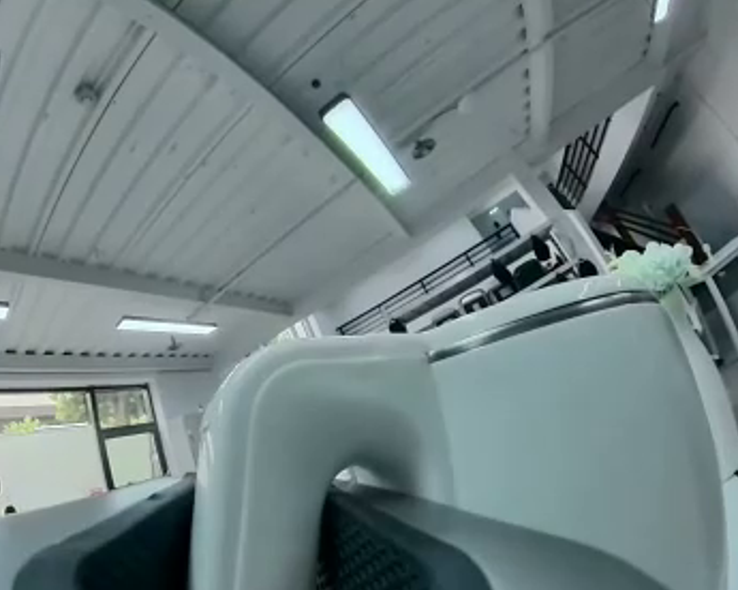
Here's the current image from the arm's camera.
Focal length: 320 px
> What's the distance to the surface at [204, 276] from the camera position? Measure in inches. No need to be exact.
The camera is 120 inches from the surface at [204, 276].
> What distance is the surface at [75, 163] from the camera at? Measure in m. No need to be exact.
1.34 meters, roughly.
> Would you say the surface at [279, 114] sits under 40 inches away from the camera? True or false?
false
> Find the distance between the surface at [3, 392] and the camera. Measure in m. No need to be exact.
2.05 meters or so.
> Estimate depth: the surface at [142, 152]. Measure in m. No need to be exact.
That's 1.59 meters.
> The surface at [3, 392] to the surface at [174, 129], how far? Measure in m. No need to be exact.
Somewhere around 3.75 meters.
